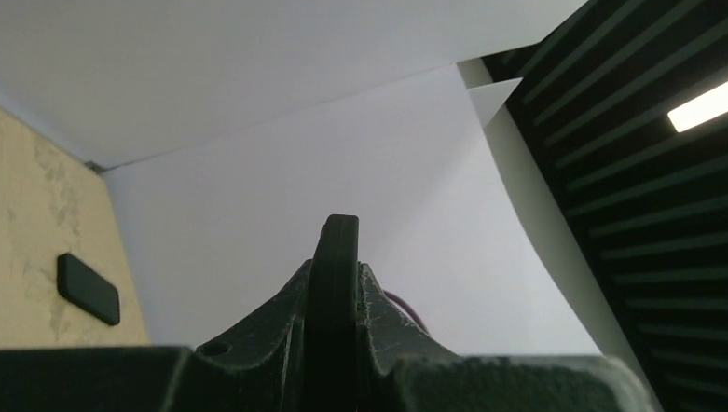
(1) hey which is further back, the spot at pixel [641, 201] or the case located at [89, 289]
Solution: I'd go with the spot at pixel [641, 201].
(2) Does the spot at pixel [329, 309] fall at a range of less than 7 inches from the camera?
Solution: yes
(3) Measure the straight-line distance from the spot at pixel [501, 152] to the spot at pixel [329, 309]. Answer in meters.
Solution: Somewhere around 2.785 meters.
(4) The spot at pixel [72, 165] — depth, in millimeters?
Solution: The spot at pixel [72, 165] sits about 737 millimeters away.
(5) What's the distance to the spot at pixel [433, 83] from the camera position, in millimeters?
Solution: About 1097 millimeters.
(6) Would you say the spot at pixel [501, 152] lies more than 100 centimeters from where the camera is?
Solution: yes
